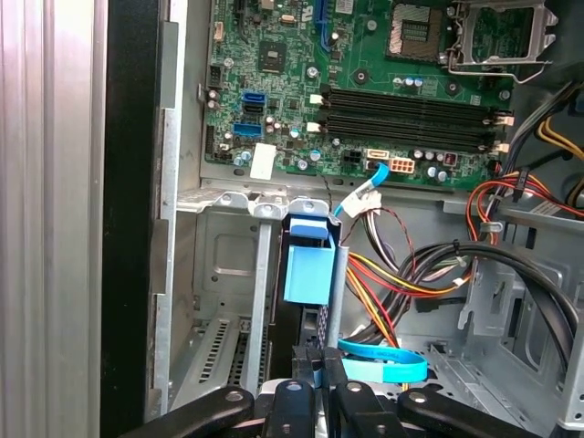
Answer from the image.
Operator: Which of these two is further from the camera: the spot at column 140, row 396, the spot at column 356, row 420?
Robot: Farther: the spot at column 140, row 396
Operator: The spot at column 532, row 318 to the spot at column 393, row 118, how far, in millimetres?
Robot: Estimated: 211 mm.
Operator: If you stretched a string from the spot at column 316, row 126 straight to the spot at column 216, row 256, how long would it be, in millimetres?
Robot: Close to 141 mm.
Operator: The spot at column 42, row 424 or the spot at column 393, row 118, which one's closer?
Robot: I'd say the spot at column 393, row 118.
